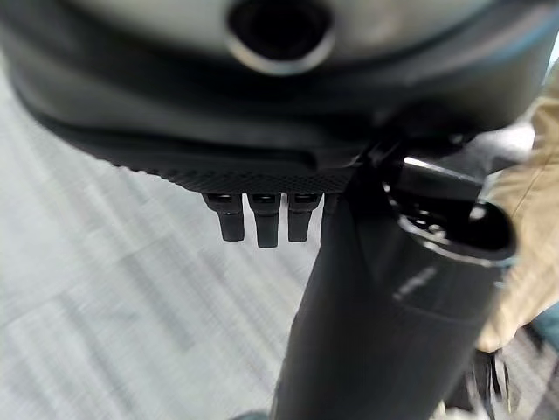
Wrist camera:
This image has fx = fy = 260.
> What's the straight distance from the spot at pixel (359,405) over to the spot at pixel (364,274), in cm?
4.5 centimetres
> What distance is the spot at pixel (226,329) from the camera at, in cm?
52.7 centimetres
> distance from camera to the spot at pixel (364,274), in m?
0.072 metres
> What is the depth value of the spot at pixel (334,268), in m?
0.082 metres
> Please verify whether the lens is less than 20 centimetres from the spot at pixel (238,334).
no
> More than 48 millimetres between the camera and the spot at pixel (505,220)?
yes
